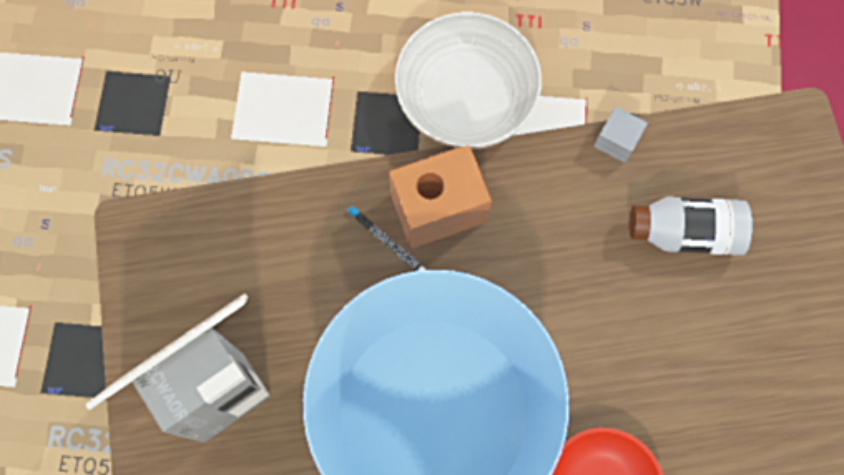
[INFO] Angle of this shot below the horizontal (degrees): 76
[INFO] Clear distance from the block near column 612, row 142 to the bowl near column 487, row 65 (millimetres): 62
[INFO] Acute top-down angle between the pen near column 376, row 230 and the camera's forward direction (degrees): 50
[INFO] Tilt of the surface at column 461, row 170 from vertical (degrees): 90
